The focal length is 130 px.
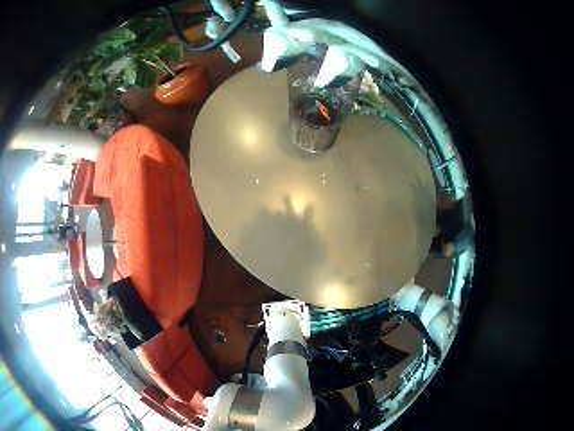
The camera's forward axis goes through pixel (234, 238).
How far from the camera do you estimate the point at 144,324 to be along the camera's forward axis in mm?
546

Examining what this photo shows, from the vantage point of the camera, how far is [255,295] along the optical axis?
3.474 feet

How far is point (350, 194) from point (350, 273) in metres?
0.181

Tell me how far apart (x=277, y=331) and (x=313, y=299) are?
123mm

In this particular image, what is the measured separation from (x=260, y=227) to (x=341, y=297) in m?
0.263

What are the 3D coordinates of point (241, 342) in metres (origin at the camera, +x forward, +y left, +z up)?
(1.130, -0.072, -1.027)

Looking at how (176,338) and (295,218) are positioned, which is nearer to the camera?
(295,218)

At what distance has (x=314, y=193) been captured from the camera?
26.2 cm

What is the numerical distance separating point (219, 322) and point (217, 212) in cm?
122.4

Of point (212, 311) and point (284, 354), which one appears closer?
point (284, 354)

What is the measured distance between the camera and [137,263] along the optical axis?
2.071ft

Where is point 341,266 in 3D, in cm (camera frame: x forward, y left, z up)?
(25.0, -24.5, -6.3)

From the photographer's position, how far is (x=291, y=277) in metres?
0.289

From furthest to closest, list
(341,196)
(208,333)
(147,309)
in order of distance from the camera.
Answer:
1. (208,333)
2. (147,309)
3. (341,196)

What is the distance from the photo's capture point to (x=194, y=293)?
41.14 inches

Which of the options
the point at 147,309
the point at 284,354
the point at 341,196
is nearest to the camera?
the point at 284,354

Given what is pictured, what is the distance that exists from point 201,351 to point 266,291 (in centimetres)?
113.8

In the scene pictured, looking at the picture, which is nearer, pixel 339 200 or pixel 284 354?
pixel 284 354

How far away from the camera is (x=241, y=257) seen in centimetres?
32.4

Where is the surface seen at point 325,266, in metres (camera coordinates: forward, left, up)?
(0.263, -0.206, -0.062)

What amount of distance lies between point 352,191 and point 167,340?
58.94 inches

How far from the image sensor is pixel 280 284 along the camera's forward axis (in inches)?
11.71

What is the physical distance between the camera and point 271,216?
0.296 metres
